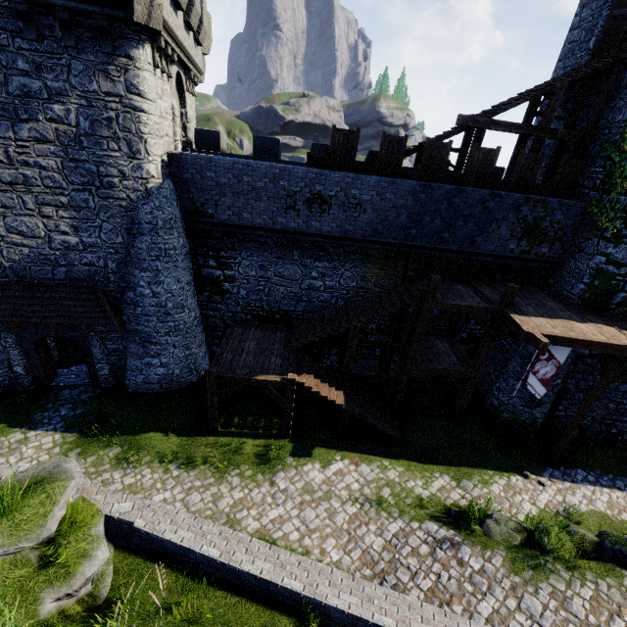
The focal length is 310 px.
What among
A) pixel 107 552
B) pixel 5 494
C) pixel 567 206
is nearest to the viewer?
pixel 5 494

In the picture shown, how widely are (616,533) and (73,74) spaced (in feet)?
73.5

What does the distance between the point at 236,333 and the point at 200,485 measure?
238 inches

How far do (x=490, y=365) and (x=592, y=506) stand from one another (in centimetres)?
688

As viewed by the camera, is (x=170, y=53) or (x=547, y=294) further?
(x=547, y=294)

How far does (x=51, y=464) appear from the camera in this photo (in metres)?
6.05

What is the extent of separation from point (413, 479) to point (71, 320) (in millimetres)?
14879

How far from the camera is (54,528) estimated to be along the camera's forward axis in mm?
4953

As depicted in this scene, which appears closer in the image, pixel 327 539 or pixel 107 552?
pixel 107 552

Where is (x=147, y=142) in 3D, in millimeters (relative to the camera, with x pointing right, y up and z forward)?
(-5843, 6015, 11031)

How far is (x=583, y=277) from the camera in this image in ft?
43.4

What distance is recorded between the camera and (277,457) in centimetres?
1225

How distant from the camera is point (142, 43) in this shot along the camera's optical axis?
9883mm

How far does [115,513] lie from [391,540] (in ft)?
26.4

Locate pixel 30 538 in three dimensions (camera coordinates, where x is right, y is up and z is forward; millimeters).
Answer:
(-4279, -3404, 4746)

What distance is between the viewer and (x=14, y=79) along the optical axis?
966 cm

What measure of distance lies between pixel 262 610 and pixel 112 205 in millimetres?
12942

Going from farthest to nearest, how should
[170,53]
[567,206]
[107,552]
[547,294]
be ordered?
[547,294] > [567,206] > [170,53] > [107,552]

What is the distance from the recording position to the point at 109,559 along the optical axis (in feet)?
18.2

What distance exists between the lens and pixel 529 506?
37.4 feet

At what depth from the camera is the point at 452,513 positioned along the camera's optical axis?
10.7 meters

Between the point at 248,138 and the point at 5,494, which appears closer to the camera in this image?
the point at 5,494

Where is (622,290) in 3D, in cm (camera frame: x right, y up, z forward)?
(1261, 94, 1279)
